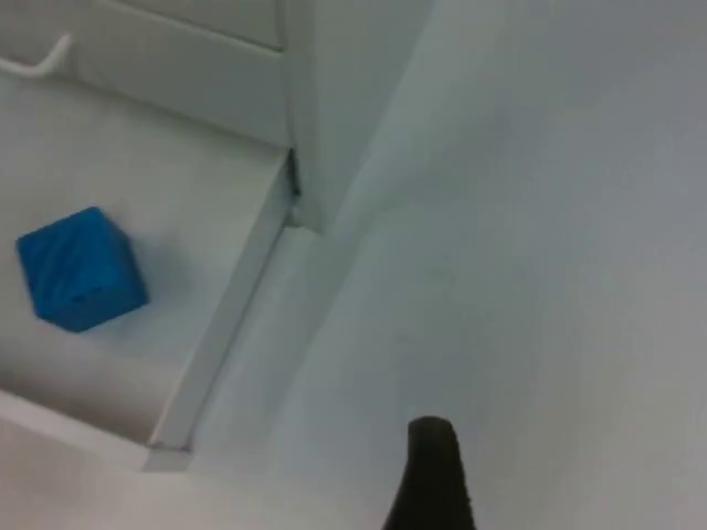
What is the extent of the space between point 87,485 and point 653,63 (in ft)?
1.625

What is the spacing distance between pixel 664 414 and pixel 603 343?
0.178ft

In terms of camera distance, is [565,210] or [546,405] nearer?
[546,405]

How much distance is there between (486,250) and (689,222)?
0.141 meters

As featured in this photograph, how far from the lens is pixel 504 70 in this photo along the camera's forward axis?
51.9 cm

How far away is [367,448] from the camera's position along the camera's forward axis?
1.341 ft

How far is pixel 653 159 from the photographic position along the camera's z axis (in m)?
0.485

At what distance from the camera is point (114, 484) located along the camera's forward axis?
403mm

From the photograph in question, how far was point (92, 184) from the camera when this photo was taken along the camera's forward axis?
0.480 metres

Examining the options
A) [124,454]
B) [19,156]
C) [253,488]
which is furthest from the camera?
[19,156]

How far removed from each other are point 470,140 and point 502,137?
24mm

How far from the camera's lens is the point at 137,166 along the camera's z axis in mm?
482

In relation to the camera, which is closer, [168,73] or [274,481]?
[168,73]

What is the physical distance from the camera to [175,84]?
35.1 cm

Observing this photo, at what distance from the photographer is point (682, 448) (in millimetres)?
406

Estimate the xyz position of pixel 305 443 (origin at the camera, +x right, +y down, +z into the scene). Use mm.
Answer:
(-29, 97, 411)

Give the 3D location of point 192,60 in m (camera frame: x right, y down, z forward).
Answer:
(-0.077, -0.108, 0.326)

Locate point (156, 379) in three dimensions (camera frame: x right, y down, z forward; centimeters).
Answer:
(-12.4, 6.0, 42.8)

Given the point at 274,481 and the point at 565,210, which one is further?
the point at 565,210

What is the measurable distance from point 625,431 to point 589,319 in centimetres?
7.3

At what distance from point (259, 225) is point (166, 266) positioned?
7.9 cm

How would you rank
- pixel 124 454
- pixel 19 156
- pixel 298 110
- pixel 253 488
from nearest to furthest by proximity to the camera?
pixel 298 110 → pixel 124 454 → pixel 253 488 → pixel 19 156

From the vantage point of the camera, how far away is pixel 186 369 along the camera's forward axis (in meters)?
0.394
